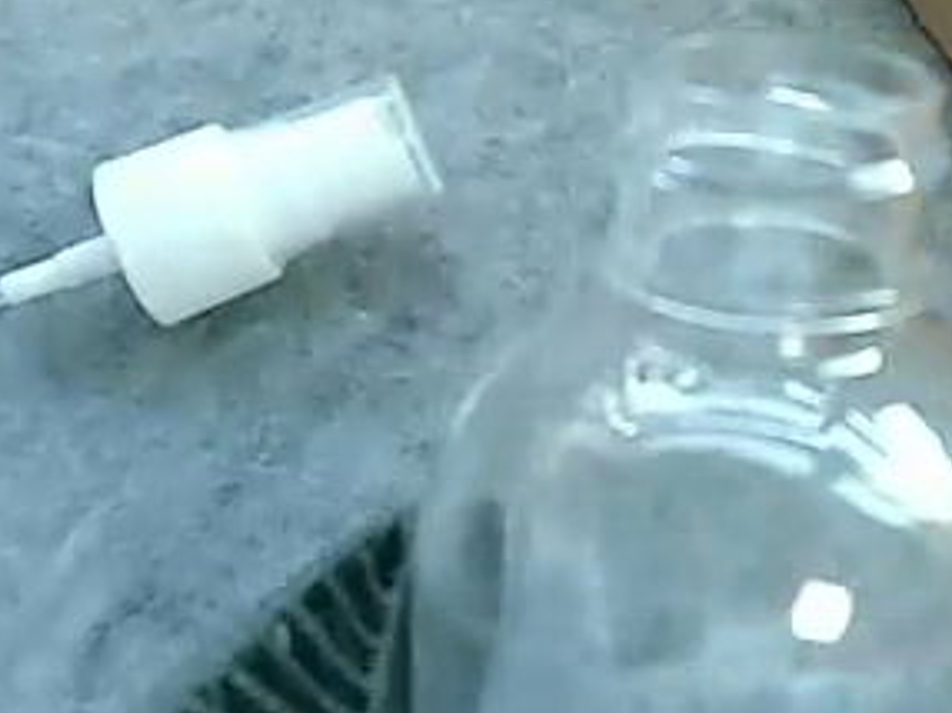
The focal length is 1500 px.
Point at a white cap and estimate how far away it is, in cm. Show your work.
Location: (211, 208)
Opposite edges: (113, 255), (417, 128)
Apparent span = sqrt((417 - 113)^2 + (255 - 128)^2) = 329 px
Actual span: about 4.1 cm
Distance from the camera = focal length * actual span / apparent span = 1500 * 4.1 / 329 = 18.7 cm
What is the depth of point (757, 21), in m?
0.23
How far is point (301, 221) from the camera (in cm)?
19.4
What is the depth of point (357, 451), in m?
0.19
